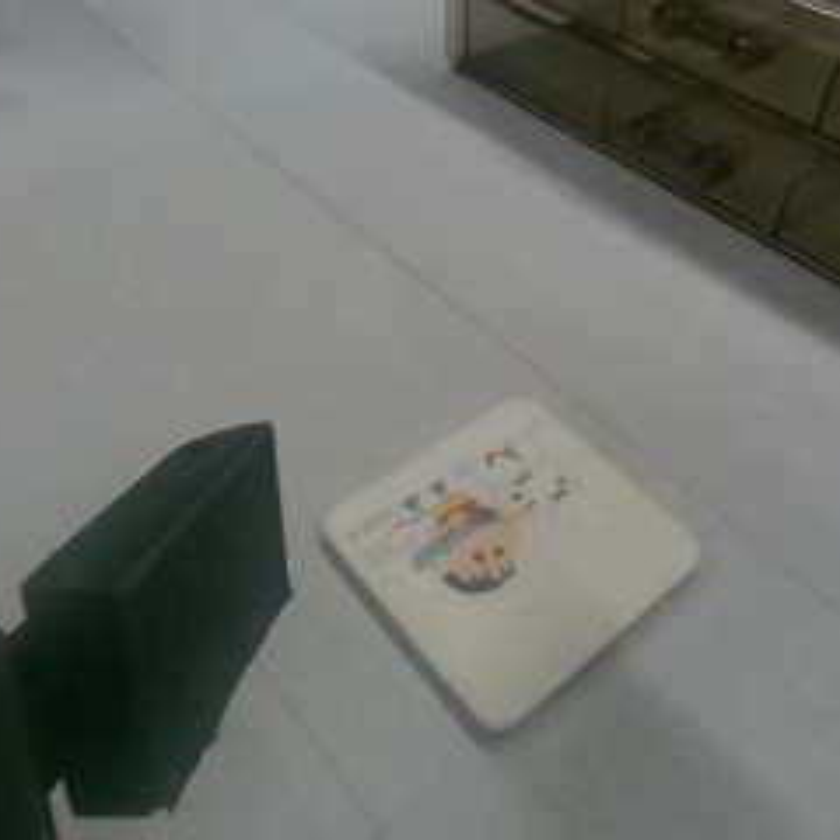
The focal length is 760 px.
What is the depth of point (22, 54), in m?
0.295
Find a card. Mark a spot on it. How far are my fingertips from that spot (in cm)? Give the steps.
Where the fingertips would meet: at (577, 462), depth: about 11.2 cm
Card: at (516, 551), depth: about 15.0 cm
Forward = object depth - fingertip depth = 15.0 - 11.2 = 3.8 cm
Right of the fingertips: about -0.9 cm
Down from the fingertips: about 2.0 cm
Straight-line distance = sqrt(forward^2 + right^2 + down^2) = sqrt(3.8^2 + (-0.9)^2 + 2.0^2) = 4.4 cm
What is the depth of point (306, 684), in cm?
13.8
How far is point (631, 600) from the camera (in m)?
0.145
